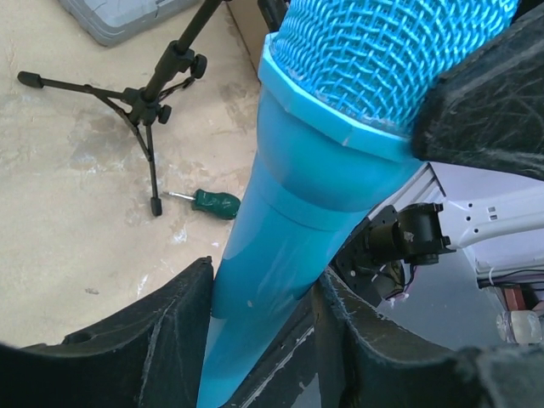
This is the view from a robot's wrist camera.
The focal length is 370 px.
[INFO] pixel (132, 82) vs pixel (53, 314) farther: pixel (132, 82)
[INFO] more distant: pixel (541, 157) or pixel (314, 284): pixel (314, 284)
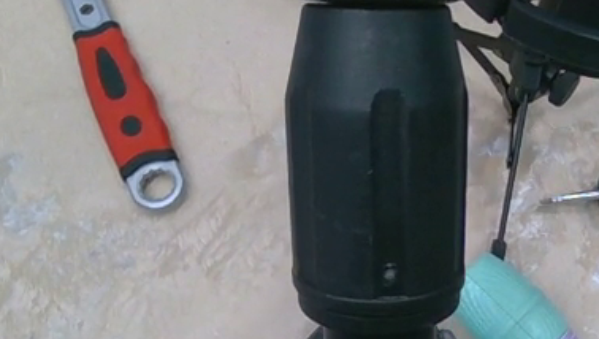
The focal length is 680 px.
[INFO] pixel (312, 26) vs pixel (205, 27) farther: pixel (205, 27)
[INFO] more distant: pixel (68, 32) or pixel (461, 102): pixel (68, 32)
